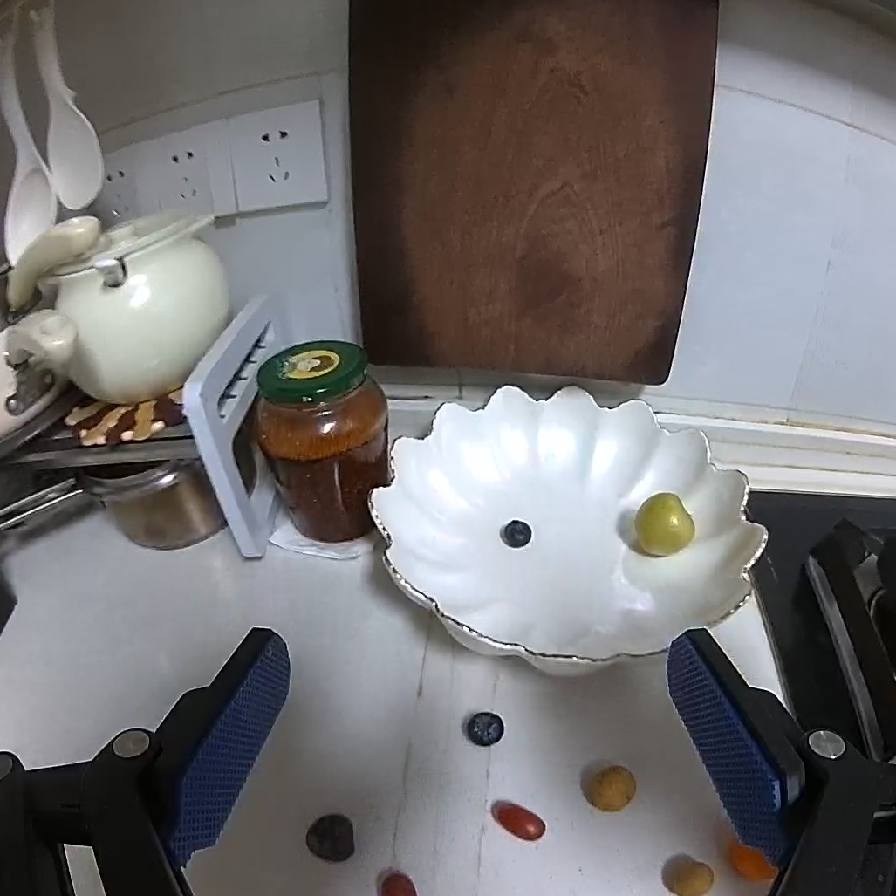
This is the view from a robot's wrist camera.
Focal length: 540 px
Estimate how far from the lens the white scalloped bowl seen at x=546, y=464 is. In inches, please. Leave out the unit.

19.0

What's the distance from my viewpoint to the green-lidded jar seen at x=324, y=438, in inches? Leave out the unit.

14.1

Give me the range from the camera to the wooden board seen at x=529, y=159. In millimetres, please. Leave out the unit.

335

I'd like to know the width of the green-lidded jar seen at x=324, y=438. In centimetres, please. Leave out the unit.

9.6

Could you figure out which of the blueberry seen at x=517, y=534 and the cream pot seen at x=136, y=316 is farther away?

blueberry

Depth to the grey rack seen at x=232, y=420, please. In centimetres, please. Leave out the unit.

35.1

